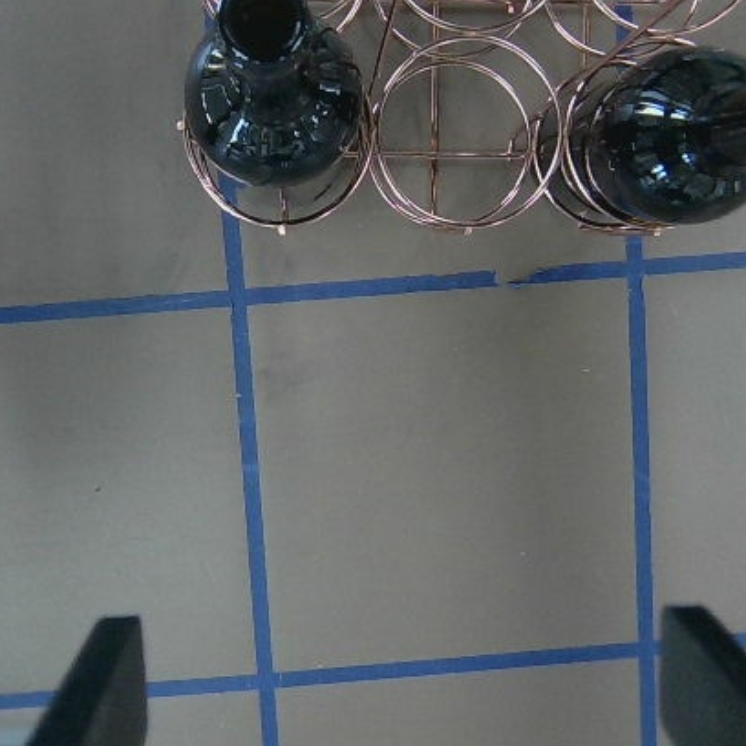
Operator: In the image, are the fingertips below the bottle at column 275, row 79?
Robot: yes
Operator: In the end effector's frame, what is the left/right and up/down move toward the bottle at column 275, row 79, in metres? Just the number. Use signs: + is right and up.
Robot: (-0.030, 0.123)
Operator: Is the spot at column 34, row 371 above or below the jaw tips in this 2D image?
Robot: above
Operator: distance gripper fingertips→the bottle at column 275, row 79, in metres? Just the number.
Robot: 0.172
